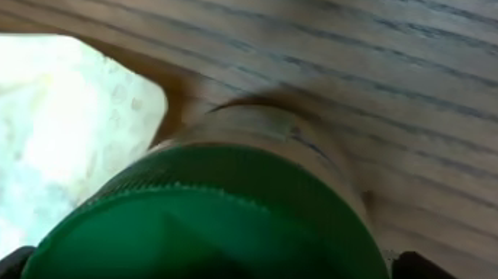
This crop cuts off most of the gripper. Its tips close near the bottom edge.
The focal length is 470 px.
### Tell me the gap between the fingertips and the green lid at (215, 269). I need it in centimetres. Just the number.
2.8

